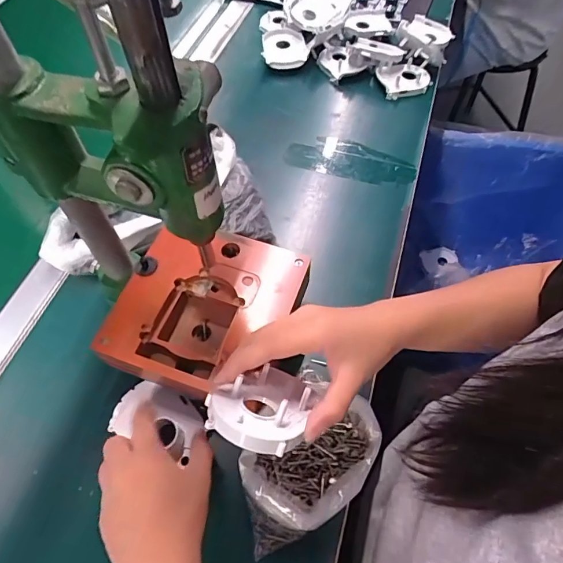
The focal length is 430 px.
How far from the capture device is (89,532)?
1.211 feet

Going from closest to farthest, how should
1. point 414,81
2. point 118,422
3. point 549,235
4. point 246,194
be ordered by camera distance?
point 118,422
point 246,194
point 414,81
point 549,235

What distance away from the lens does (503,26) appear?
0.956m

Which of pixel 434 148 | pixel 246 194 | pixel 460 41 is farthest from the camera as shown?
pixel 460 41

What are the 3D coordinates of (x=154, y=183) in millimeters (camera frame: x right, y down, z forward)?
(-76, -59, 258)

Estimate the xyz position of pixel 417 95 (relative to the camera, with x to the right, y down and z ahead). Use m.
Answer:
(0.201, -0.274, 0.623)

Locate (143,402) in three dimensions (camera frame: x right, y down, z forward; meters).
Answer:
(-0.123, 0.108, 0.391)

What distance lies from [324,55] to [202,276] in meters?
0.457

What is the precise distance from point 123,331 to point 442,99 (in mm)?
1387

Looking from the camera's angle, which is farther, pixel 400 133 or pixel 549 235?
pixel 549 235

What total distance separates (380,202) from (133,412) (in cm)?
36.1

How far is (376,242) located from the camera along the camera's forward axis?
1.666ft

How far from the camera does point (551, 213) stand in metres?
0.836

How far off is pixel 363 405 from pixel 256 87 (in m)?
0.514

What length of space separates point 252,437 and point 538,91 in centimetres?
134.8

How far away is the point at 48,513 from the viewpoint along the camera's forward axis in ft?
1.222

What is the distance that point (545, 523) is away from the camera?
0.773ft

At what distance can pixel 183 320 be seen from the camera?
0.420 meters

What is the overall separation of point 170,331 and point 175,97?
22.7cm

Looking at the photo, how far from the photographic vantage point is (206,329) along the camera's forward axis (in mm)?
412

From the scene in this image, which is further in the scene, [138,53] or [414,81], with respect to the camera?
[414,81]

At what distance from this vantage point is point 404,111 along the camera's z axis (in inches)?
24.77

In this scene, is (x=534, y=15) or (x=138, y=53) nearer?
(x=138, y=53)
